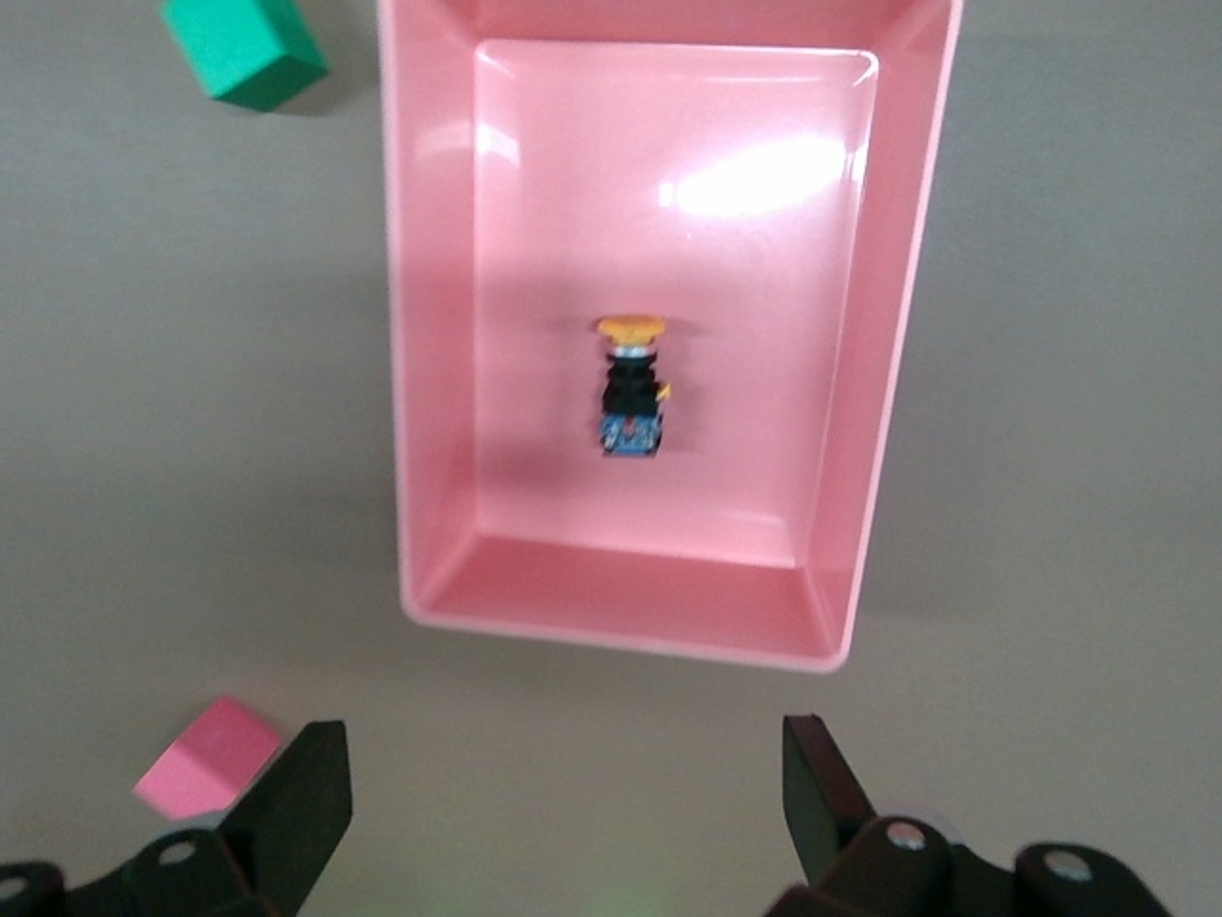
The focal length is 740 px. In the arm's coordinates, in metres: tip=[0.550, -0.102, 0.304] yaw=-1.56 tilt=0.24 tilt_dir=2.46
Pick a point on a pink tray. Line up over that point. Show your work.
Pink tray: pixel (707, 163)
Going straight down, the gripper lands at: (670, 410)
Gap right in the image ≈ 0.019 m
Gap up in the image ≈ 0.143 m
Image right, in the arm's axes = (cos(yaw), sin(yaw)) = (cos(-1.56), sin(-1.56)) = (0.011, -1.000)
Image up, in the arm's axes = (-sin(yaw), cos(yaw)) = (1.000, 0.011)
Move = gap right · image right + gap up · image up = 0.019 · (0.011, -1.000) + 0.143 · (1.000, 0.011) = (0.143, -0.017) m
Goal = tip + move = (0.550, -0.102) + (0.143, -0.017) = (0.693, -0.119) m
Length of the move = √(0.143² + (-0.017)²) = 0.144 m
Lined up before moving (within 0.02 m)? 0.144 ≥ 0.02, so no
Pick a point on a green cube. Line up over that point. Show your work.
Green cube: pixel (252, 52)
Going straight down, the gripper lands at: (670, 410)
Gap right in the image ≈ -0.213 m
Gap up in the image ≈ 0.196 m
Image right, in the arm's axes = (cos(yaw), sin(yaw)) = (cos(-1.56), sin(-1.56)) = (0.011, -1.000)
Image up, in the arm's axes = (-sin(yaw), cos(yaw)) = (1.000, 0.011)
Move = gap right · image right + gap up · image up = -0.213 · (0.011, -1.000) + 0.196 · (1.000, 0.011) = (0.194, 0.215) m
Goal = tip + move = (0.550, -0.102) + (0.194, 0.215) = (0.744, 0.113) m
Length of the move = √(0.194² + 0.215²) = 0.290 m
Lined up before moving (within 0.02 m)? 0.290 ≥ 0.02, so no
